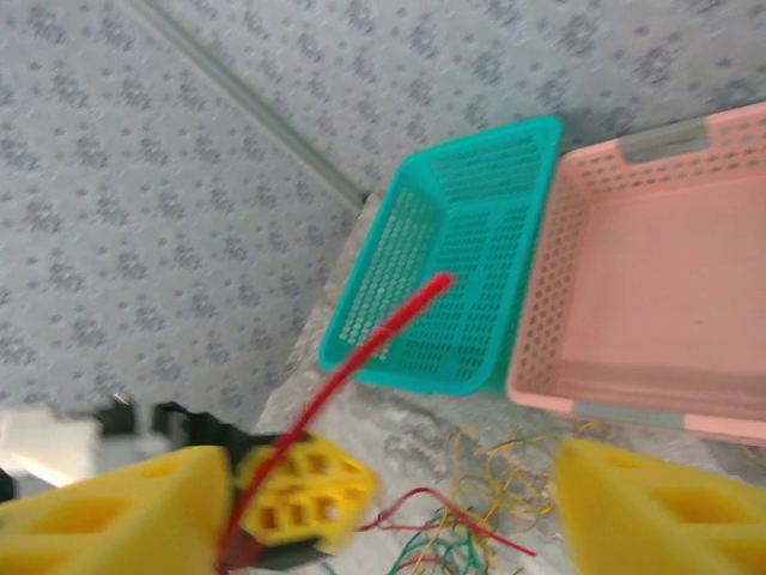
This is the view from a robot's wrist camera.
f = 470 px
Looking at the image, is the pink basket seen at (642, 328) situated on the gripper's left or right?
Right.
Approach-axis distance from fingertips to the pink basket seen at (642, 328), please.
About 0.326 meters.
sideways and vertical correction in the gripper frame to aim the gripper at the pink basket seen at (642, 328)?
Right by 0.254 meters, down by 0.159 meters.
